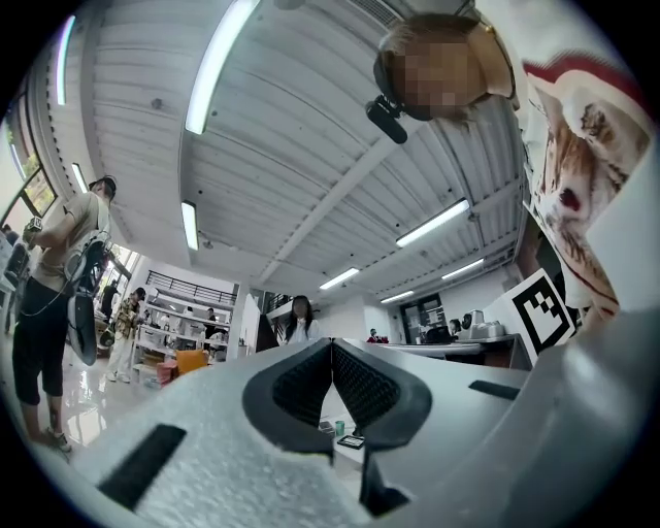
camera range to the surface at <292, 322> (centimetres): 166.0
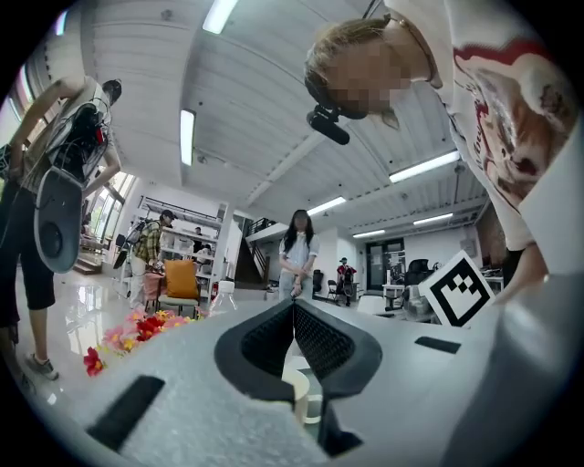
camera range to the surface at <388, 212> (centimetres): 383.5
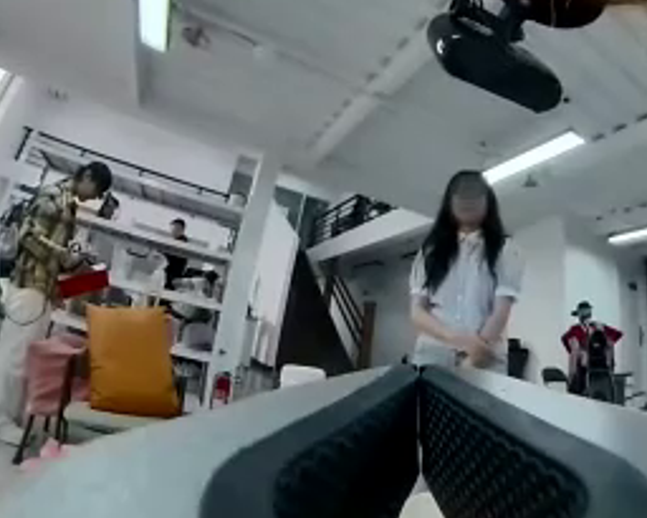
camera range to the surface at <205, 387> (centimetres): 334.9
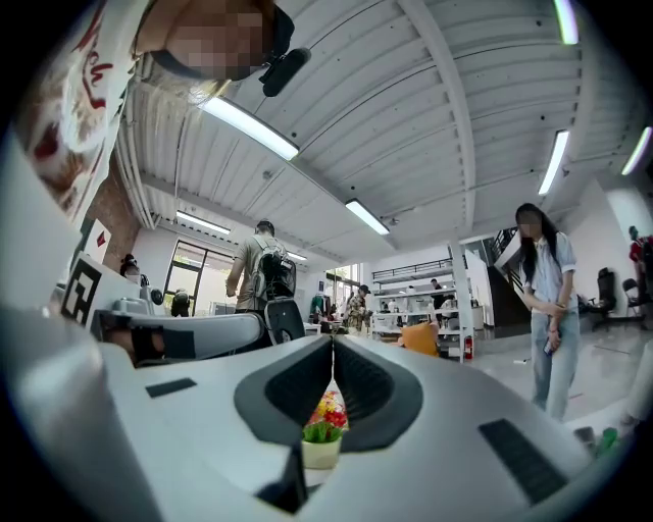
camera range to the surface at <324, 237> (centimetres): 399.8
